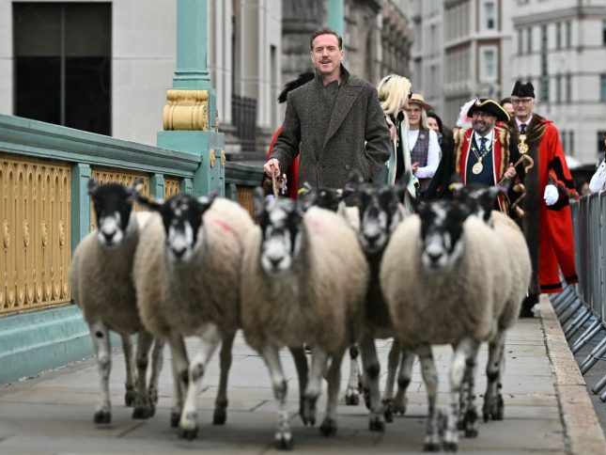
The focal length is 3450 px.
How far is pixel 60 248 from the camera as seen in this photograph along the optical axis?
75.7 feet

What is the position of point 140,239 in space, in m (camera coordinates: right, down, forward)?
(-0.78, 0.06, 16.54)

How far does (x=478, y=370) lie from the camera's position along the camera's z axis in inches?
880

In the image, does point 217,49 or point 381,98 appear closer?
point 381,98

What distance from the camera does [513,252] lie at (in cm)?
1764

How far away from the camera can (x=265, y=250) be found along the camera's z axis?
1489 centimetres

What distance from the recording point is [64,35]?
148 ft

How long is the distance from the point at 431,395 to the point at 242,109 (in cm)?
4401

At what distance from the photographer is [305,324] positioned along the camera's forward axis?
15.4 meters

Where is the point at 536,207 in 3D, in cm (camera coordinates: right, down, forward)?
(217, -19, 3207)

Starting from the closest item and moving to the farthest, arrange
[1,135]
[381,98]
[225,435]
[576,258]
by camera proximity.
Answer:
[225,435] → [1,135] → [381,98] → [576,258]

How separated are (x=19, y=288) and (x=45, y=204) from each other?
123 cm

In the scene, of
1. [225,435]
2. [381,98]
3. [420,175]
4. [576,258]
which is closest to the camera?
[225,435]

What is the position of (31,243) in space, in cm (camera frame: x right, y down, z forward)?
(-170, 10, 2165)

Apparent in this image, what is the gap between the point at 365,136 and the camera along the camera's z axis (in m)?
21.3

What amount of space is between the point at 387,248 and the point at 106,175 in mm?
9124

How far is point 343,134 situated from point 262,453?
20.8 ft

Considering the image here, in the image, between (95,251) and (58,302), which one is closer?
(95,251)

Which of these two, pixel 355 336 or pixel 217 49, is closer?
pixel 355 336

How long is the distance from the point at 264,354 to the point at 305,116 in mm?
5633

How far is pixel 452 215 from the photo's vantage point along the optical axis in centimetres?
1487

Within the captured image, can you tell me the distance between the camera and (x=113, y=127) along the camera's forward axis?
149 ft

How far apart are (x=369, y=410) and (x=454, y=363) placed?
2.11 metres
